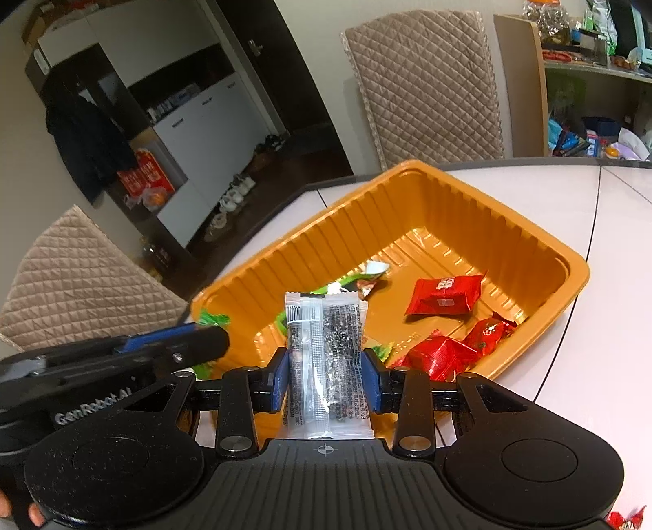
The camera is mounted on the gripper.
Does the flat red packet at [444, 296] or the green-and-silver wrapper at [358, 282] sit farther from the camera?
The green-and-silver wrapper.
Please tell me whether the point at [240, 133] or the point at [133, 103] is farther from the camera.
The point at [240, 133].
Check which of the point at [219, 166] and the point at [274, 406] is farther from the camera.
The point at [219, 166].
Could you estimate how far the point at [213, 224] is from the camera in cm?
211 cm.
